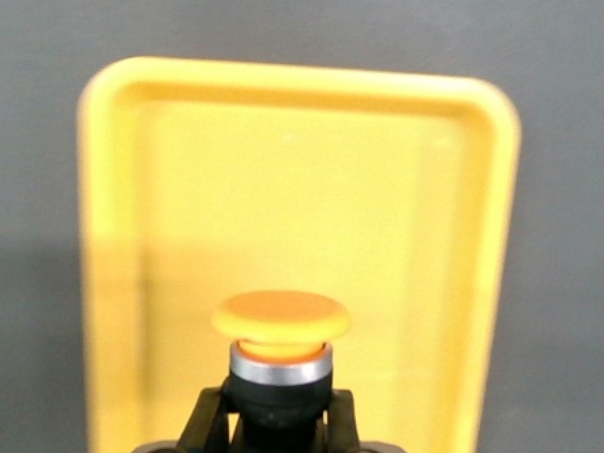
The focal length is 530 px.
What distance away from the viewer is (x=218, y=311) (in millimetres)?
146

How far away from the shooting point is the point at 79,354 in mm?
379

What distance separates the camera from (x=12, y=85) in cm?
34.2

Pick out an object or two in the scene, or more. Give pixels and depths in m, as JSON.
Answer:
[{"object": "yellow button", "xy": [280, 318], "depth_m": 0.143}]

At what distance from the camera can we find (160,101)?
341mm

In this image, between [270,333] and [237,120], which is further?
[237,120]

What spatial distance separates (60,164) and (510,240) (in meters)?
0.31

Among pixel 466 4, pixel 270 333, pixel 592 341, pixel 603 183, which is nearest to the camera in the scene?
pixel 270 333

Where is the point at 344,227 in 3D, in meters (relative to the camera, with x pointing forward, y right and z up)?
(0.361, 0.029, -0.001)

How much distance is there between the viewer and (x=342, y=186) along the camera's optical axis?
14.00 inches

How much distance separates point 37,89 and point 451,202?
0.930 ft

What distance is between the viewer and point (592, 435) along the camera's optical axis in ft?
1.31

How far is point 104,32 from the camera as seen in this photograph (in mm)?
336

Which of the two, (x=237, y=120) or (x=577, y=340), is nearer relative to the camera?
(x=237, y=120)

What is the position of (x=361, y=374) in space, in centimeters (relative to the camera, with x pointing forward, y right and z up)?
(38.2, 4.4, -10.8)

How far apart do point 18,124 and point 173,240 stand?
126 mm

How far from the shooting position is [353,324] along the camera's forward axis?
1.245ft

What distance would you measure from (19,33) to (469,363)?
0.36 m
